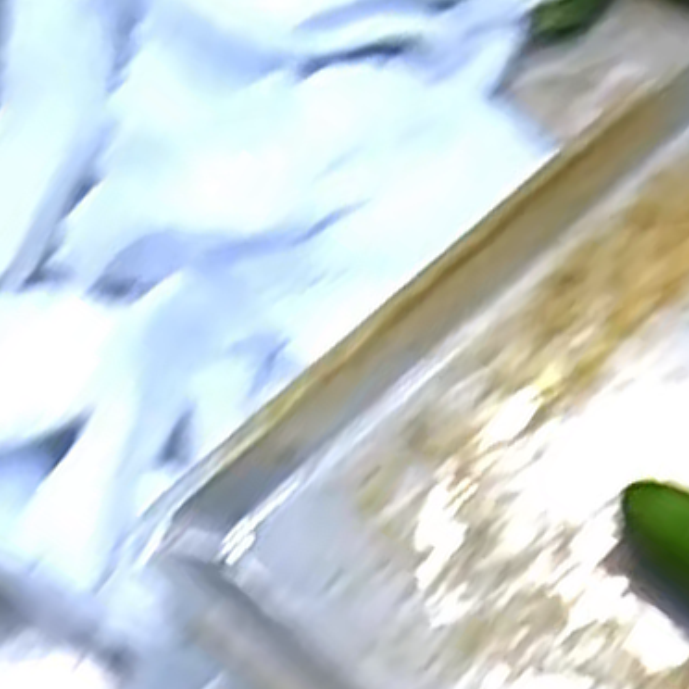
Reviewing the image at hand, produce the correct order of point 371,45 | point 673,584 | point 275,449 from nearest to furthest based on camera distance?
point 673,584 < point 275,449 < point 371,45

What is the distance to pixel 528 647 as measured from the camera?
44.0 centimetres

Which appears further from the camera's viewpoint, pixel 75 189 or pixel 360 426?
pixel 75 189

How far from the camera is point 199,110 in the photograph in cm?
71.4

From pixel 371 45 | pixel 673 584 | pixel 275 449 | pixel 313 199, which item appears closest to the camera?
pixel 673 584

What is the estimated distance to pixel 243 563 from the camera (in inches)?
18.21

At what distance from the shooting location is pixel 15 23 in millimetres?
784

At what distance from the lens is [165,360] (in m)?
0.693

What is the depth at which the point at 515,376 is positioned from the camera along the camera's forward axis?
503 mm

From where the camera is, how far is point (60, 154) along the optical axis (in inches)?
31.52

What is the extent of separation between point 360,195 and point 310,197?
0.084 feet

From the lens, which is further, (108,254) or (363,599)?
(108,254)

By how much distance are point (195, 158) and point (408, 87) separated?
0.122 m

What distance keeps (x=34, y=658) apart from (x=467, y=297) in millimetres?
295

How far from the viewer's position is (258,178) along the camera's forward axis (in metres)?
0.708

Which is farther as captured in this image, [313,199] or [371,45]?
[371,45]

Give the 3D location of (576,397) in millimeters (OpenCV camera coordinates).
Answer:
(85, 19, 494)

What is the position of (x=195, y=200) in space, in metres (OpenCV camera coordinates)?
(-0.075, -0.072, 0.713)

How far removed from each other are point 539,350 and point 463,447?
4.8 cm

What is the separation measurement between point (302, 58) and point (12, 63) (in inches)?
6.37

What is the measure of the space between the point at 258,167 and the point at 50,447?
0.175m

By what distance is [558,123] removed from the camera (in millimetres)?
820

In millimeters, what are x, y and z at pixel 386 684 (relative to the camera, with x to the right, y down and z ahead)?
(13, 110, 433)
